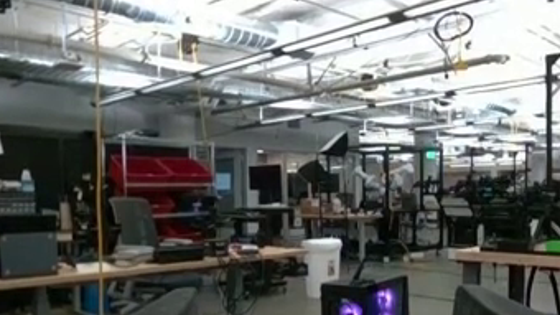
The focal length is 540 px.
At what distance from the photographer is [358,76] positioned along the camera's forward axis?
521.3 cm

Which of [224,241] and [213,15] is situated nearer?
[224,241]

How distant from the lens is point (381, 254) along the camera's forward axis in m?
5.053

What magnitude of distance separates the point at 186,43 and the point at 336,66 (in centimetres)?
142.8

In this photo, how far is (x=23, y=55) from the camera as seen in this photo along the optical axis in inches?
176.18

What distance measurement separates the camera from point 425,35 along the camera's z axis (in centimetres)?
508.5

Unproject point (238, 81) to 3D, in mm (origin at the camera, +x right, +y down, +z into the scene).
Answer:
(-409, -722, 5279)

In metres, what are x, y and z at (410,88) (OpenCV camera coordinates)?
(1.241, -0.643, 5.168)

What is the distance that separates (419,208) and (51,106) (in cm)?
358.1

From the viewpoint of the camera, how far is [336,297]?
2.517 meters

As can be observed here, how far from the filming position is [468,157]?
5084 millimetres

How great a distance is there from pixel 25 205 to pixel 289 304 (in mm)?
2298

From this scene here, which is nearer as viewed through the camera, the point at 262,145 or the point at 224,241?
the point at 224,241

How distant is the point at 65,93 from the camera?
16.662ft

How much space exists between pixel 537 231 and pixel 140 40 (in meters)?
3.744

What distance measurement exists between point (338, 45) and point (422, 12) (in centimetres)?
109.0

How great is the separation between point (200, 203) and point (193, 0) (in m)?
1.638

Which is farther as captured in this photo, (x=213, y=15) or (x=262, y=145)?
(x=262, y=145)

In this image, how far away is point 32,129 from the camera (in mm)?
4731

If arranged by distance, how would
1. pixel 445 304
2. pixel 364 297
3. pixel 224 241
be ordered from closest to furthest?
pixel 364 297 → pixel 224 241 → pixel 445 304

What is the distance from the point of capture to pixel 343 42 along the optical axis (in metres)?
5.079

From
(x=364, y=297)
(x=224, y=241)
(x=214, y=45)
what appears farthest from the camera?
(x=214, y=45)

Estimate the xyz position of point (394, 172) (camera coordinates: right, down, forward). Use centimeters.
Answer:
(109.7, 15.2, 514.5)
